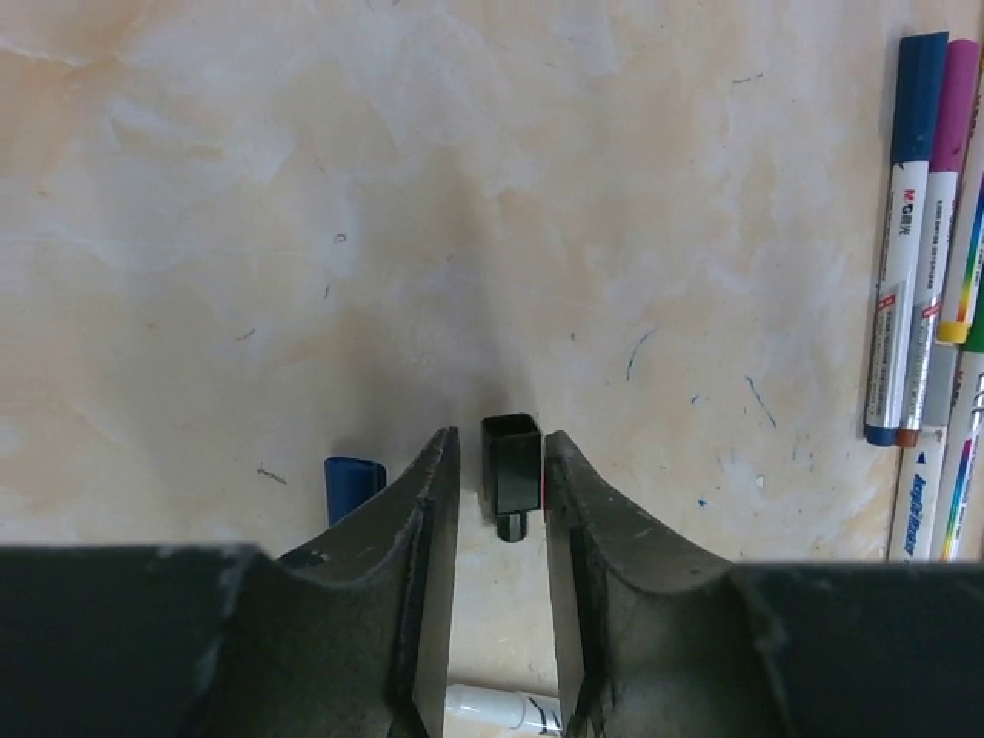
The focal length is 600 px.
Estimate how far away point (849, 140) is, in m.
0.20
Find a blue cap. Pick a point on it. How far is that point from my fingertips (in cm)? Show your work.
Where the fingertips would meet: at (503, 447), depth ≈ 14.9 cm
Blue cap: at (920, 53), depth ≈ 19.3 cm
Ahead = object depth - fingertip depth = 19.3 - 14.9 = 4.4 cm
Right of the fingertips ≈ 13.5 cm
Down from the fingertips ≈ -12.2 cm
Straight-line distance = √(ahead² + right² + down²) = √(4.4² + 13.5² + (-12.2)²) = 18.7 cm
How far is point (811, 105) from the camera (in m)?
0.19
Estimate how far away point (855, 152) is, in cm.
19.9
